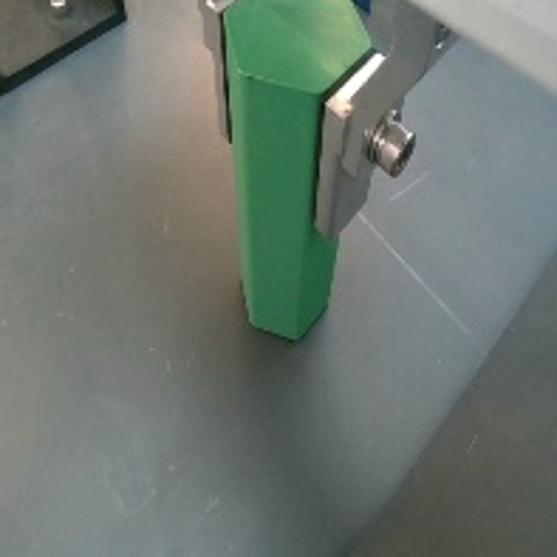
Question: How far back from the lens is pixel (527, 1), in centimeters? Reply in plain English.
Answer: Pixel (527, 1) has a depth from the camera of 6.2 centimeters.

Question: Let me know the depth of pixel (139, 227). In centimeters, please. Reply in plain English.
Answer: From where the picture was taken, pixel (139, 227) is about 21.0 centimeters away.

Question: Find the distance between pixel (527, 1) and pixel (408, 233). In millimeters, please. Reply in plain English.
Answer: A straight line from pixel (527, 1) to pixel (408, 233) would be 158 millimeters long.

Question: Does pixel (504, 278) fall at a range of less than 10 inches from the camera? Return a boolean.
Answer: True

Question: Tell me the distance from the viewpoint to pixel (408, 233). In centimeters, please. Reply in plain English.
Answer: From where the picture was taken, pixel (408, 233) is about 21.7 centimeters away.

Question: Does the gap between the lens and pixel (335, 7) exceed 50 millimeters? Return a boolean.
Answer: True

